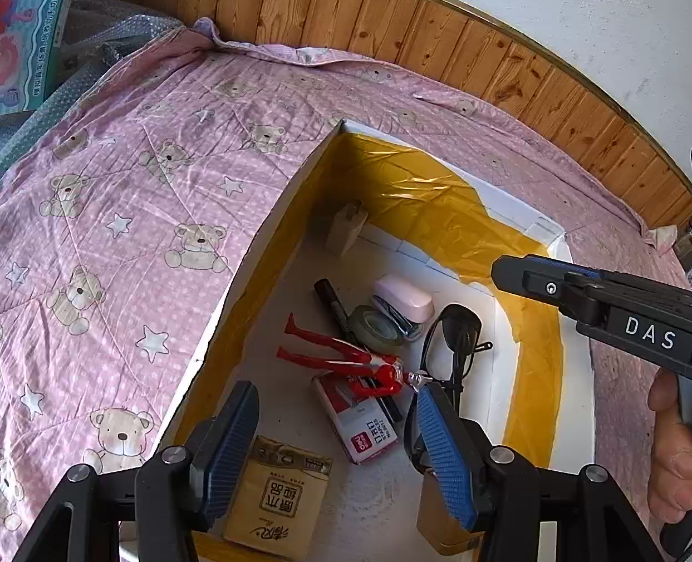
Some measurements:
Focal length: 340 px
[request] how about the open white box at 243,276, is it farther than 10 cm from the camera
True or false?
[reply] true
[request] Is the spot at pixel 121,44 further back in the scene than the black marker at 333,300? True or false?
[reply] true
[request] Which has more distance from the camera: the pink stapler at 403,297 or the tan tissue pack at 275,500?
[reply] pink stapler
